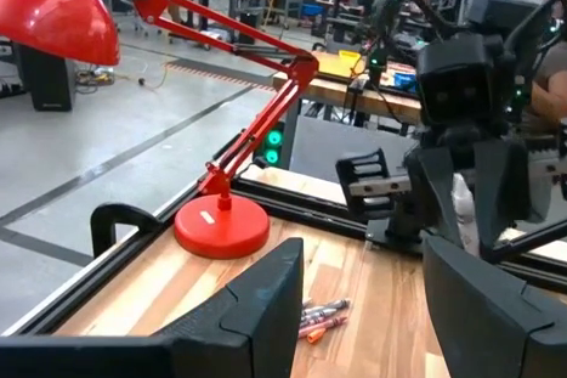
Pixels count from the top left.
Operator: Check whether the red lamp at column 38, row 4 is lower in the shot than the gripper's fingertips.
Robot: no
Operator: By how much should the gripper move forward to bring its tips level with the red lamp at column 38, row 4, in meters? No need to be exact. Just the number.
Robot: 0.29
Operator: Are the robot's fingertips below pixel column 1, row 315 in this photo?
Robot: no
